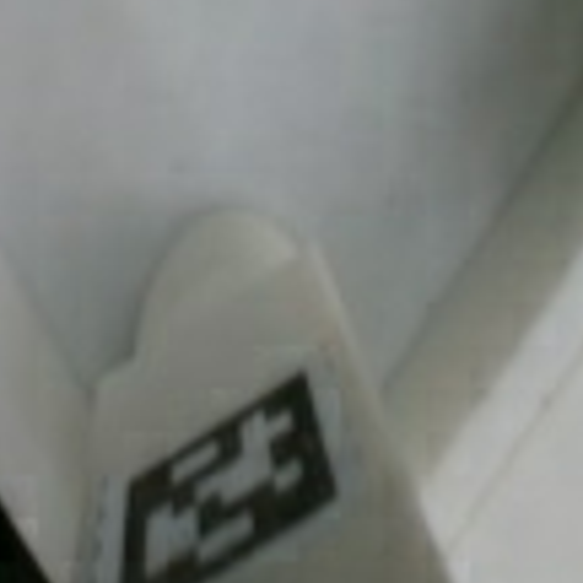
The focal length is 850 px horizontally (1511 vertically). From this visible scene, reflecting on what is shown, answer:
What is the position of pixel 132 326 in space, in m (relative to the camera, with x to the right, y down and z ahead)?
(-0.026, 0.003, 0.141)

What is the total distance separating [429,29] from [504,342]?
3.3 cm

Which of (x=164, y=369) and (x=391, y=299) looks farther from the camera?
(x=391, y=299)

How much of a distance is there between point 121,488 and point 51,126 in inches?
2.24

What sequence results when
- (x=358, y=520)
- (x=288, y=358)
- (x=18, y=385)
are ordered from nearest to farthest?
1. (x=358, y=520)
2. (x=288, y=358)
3. (x=18, y=385)

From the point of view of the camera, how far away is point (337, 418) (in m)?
0.081

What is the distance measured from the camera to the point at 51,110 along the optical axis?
134mm

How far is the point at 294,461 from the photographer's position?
0.079 meters

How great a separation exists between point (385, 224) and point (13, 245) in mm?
61

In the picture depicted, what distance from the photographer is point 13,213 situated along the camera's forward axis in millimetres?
135

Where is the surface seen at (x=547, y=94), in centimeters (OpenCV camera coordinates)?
(4.3, -1.9, 14.5)

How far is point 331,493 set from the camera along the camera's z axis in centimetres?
7.2

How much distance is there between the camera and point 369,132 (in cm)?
14.2

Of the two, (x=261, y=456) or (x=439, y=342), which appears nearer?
(x=261, y=456)

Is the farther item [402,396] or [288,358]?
[402,396]

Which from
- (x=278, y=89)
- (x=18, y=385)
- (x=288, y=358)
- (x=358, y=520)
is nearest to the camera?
(x=358, y=520)

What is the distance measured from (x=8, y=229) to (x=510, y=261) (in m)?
0.080

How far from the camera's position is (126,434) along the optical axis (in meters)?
0.099

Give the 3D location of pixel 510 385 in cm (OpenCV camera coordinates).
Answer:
(3.1, 0.8, 12.3)

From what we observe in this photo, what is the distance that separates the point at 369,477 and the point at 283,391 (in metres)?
0.020

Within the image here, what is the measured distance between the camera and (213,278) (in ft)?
0.414

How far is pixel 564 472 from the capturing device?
0.126 m
